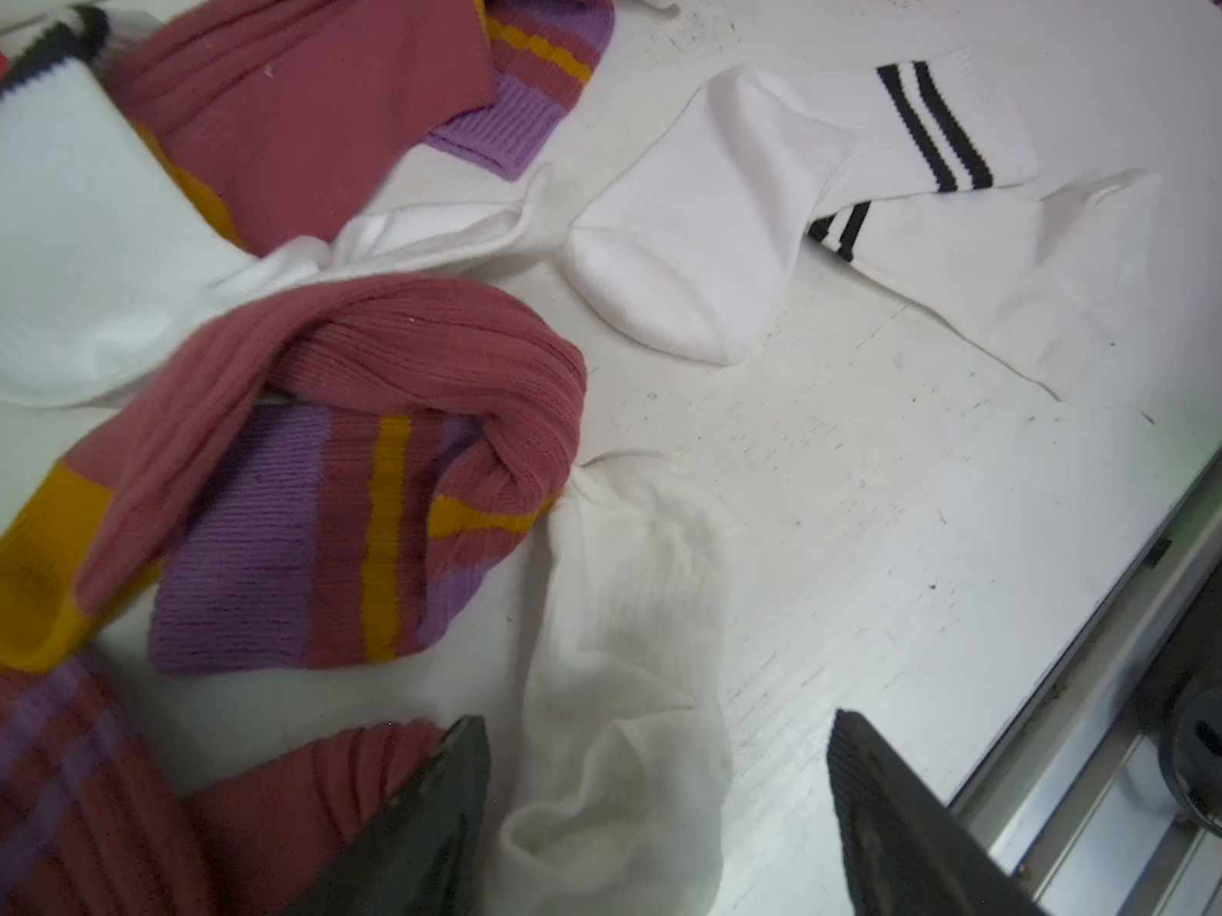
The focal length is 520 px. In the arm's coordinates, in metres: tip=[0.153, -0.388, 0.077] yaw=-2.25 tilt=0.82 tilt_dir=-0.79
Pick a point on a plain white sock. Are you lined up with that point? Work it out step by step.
Plain white sock: pixel (634, 633)
Where the gripper would land if lowered straight down: (641, 710)
Offset right in the picture ≈ -0.001 m
Offset up in the picture ≈ 0.019 m
Picture right, in the arm's axes = (cos(yaw), sin(yaw)) = (cos(-2.25), sin(-2.25)) = (-0.628, -0.778)
Picture up, in the arm's axes = (-sin(yaw), cos(yaw)) = (0.778, -0.628)
Move = offset right × picture right + offset up × picture up = -0.001 × (-0.628, -0.778) + 0.019 × (0.778, -0.628) = (0.015, -0.011) m
Goal = tip + move = (0.153, -0.388) + (0.015, -0.011) = (0.168, -0.399) m
Length of the move = √(0.015² + (-0.011)²) = 0.019 m
Lined up (within 0.02 m)? 0.019 < 0.02, so yes
